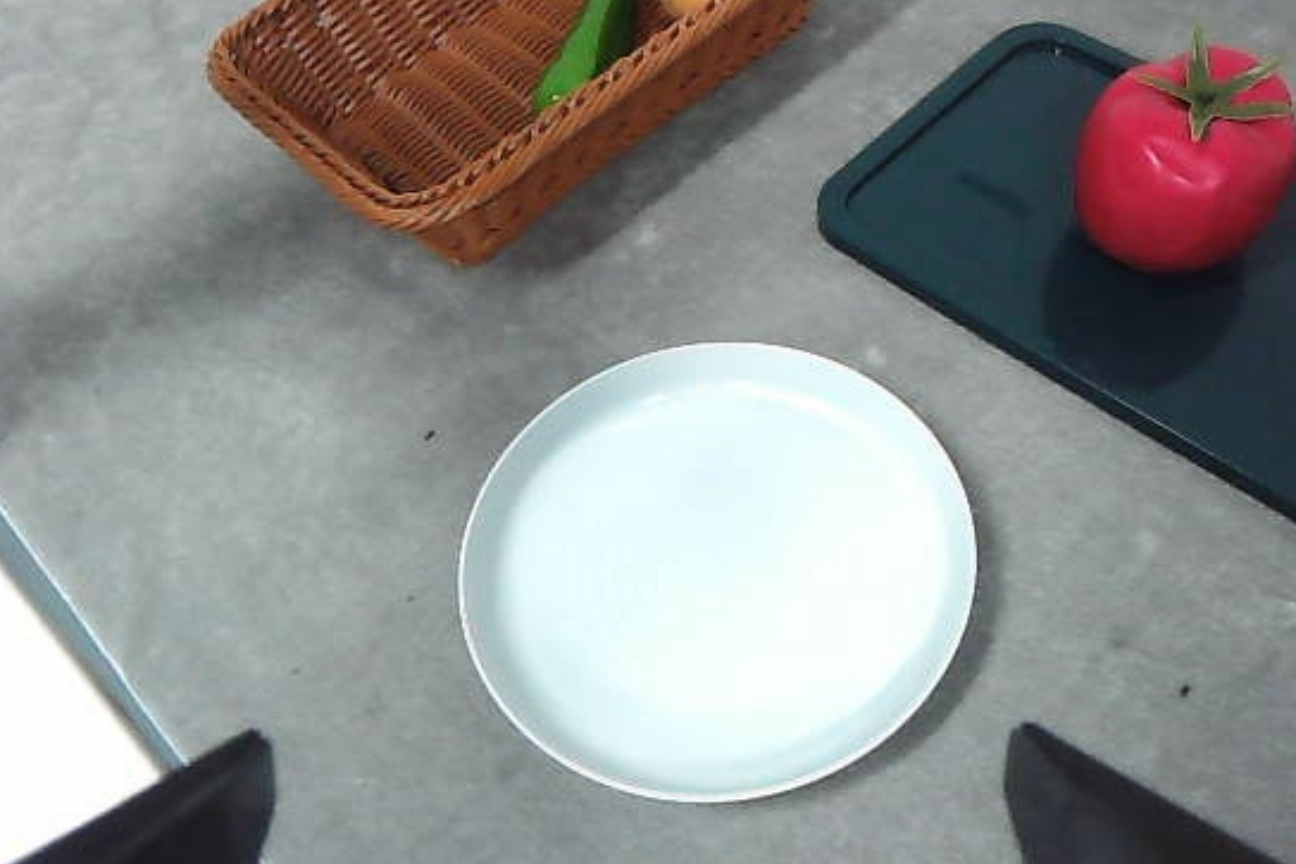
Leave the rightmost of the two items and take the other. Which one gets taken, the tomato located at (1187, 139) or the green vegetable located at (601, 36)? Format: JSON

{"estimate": "the green vegetable"}

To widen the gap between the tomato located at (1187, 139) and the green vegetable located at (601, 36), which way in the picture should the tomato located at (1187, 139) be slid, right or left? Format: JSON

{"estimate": "right"}

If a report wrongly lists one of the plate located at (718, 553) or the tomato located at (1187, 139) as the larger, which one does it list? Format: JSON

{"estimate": "the tomato"}

